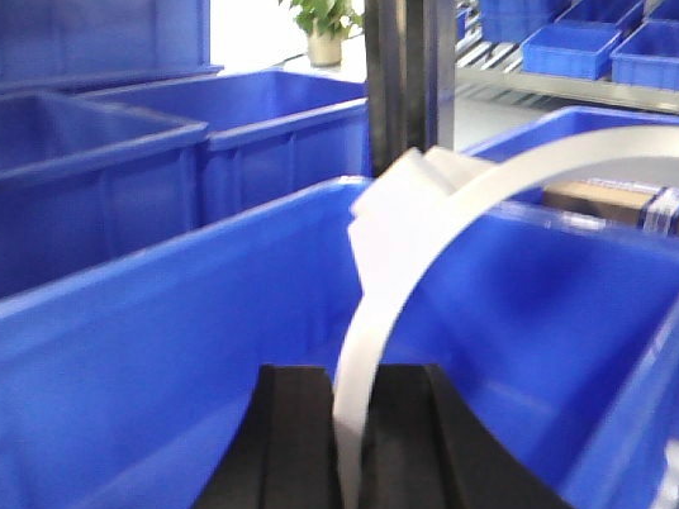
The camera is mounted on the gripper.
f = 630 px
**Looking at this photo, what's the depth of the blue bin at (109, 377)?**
In this image, the depth of the blue bin at (109, 377) is roughly 16.9in.

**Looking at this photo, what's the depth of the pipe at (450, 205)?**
In this image, the depth of the pipe at (450, 205) is roughly 4.6in.

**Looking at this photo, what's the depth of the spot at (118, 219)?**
In this image, the depth of the spot at (118, 219) is roughly 26.2in.

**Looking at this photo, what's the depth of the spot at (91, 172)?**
In this image, the depth of the spot at (91, 172) is roughly 24.6in.

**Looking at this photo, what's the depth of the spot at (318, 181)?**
In this image, the depth of the spot at (318, 181) is roughly 34.8in.

